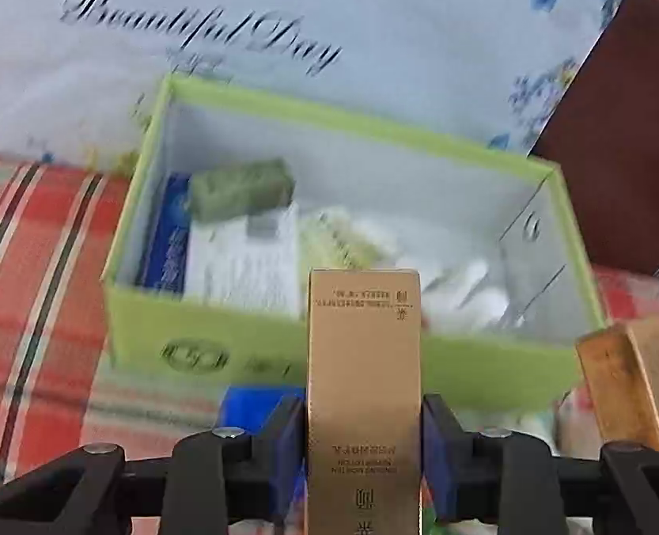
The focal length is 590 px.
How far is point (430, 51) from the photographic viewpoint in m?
0.34

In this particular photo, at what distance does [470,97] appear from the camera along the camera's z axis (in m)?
0.36

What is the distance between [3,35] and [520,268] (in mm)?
396

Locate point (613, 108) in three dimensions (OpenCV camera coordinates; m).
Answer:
(0.198, -0.112, 0.368)

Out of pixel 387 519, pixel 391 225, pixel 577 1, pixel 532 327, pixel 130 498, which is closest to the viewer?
pixel 130 498

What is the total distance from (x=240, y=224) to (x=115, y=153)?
0.12 meters

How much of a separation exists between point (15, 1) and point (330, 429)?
0.32m

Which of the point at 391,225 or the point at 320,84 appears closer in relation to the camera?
the point at 320,84

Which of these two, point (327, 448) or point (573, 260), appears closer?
point (327, 448)

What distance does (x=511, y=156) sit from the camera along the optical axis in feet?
1.28

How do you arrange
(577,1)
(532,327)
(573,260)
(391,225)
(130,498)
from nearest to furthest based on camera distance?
(130,498) < (577,1) < (573,260) < (532,327) < (391,225)

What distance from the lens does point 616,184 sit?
1.390ft

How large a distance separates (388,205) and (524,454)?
13.64 inches

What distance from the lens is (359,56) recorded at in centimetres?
34.0

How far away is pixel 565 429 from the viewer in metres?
0.38

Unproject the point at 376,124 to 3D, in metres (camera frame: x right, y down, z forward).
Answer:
(0.030, -0.092, 0.371)

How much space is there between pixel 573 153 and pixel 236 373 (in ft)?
0.93

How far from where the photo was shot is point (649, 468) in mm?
83

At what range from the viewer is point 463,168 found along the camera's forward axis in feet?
1.31

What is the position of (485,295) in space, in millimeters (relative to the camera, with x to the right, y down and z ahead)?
(89, 16, 328)

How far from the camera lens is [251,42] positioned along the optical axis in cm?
33.1

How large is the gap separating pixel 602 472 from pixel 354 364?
6.5 cm

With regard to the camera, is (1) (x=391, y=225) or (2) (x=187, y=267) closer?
(2) (x=187, y=267)
